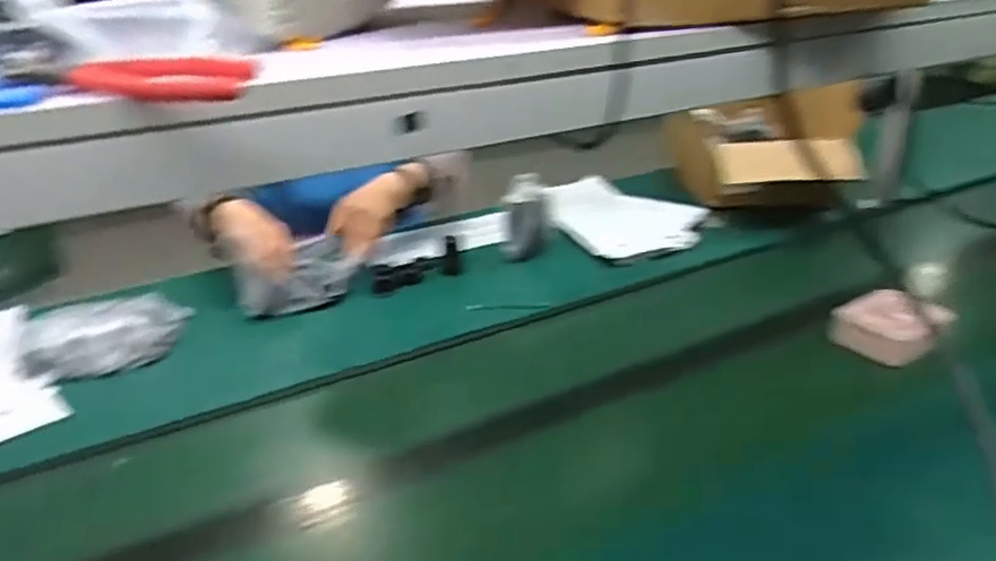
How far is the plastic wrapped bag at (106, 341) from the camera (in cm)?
100.5
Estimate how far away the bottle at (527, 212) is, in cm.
123.9
